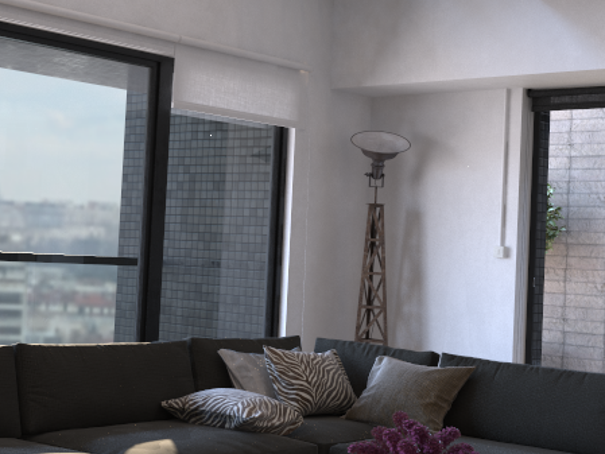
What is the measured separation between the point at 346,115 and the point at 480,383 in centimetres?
220

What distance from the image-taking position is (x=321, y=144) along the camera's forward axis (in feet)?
22.2

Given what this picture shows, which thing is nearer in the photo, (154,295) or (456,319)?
(154,295)

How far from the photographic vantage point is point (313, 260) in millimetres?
6735

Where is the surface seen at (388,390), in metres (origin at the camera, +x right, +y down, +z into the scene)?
(0.37, 0.71, 5.29)

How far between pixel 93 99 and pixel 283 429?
5.90 ft

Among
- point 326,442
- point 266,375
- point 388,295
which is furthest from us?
point 388,295

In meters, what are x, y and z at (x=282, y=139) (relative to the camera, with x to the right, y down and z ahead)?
(-0.11, -0.48, 6.59)

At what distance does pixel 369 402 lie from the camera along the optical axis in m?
5.32

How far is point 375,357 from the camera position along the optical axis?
222 inches

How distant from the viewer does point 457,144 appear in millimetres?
6735

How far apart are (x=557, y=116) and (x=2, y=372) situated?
6.46 meters

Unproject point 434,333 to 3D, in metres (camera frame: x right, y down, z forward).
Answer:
(0.73, 0.59, 6.77)

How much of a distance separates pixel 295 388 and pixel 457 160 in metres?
2.00

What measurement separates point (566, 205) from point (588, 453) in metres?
5.16

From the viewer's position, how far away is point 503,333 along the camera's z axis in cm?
650

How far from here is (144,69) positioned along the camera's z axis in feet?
19.1

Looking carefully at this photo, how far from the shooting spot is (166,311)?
5.98 metres

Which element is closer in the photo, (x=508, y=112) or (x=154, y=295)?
(x=154, y=295)

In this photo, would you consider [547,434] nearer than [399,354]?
Yes

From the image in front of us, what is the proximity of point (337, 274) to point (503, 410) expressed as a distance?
6.40 ft

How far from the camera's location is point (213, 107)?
6069 millimetres

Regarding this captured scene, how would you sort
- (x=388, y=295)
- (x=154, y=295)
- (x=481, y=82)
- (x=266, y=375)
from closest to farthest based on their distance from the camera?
1. (x=266, y=375)
2. (x=154, y=295)
3. (x=481, y=82)
4. (x=388, y=295)
